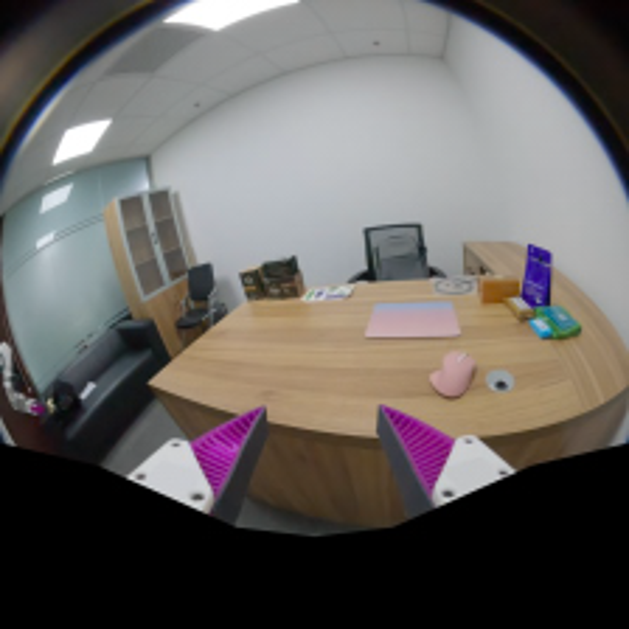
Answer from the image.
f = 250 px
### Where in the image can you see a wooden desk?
282,352

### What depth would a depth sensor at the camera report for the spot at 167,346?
The depth is 221 centimetres.

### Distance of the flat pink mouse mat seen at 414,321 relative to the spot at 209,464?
~66 centimetres

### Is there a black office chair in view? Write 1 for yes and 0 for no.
1

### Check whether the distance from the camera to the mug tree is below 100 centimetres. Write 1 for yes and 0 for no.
I don't see any mug tree in this image.

